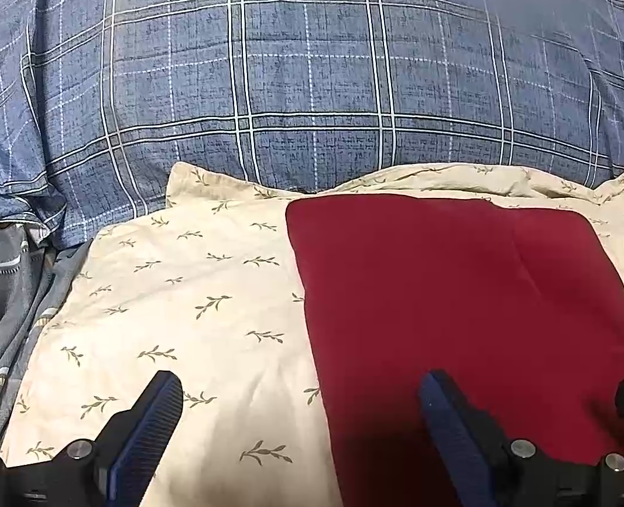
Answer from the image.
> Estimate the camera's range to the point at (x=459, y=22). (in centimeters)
34.7 cm from the camera.
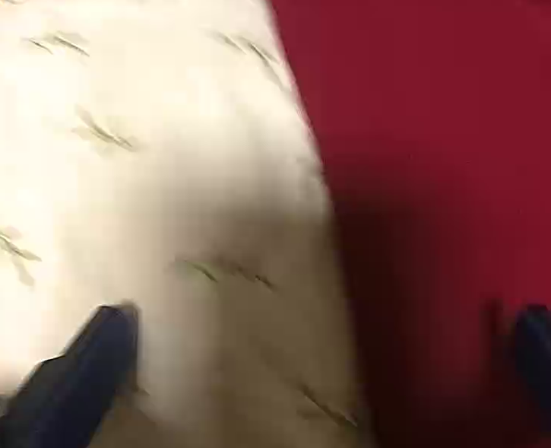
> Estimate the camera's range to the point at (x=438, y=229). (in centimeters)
12.7 cm from the camera.
